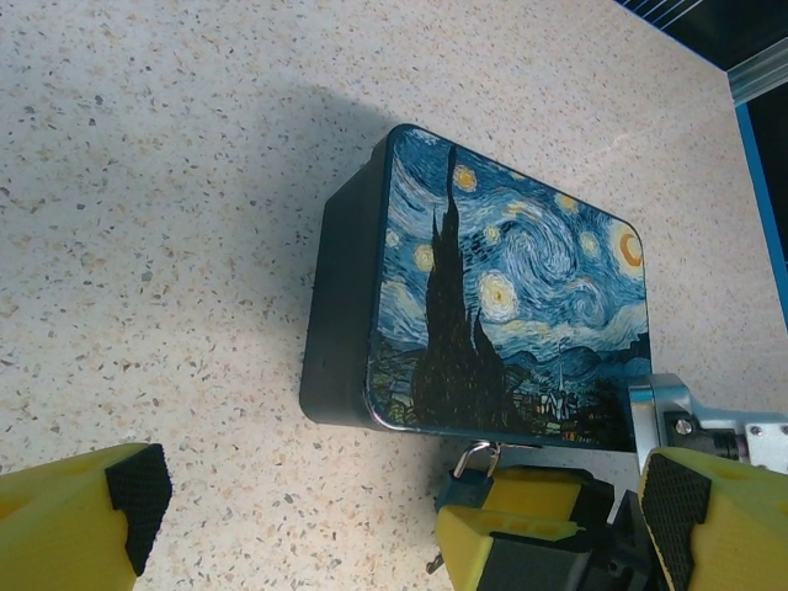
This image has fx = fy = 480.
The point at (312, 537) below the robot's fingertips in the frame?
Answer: Yes.
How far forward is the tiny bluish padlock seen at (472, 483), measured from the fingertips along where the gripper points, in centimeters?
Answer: It's 11.4 cm.
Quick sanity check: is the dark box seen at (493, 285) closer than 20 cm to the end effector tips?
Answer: yes
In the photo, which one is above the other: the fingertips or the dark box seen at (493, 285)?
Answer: In the photo, the dark box seen at (493, 285) is above the fingertips.
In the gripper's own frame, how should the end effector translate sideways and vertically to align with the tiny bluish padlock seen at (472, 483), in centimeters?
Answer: Go 3.8 cm to the right and 13.2 cm down.
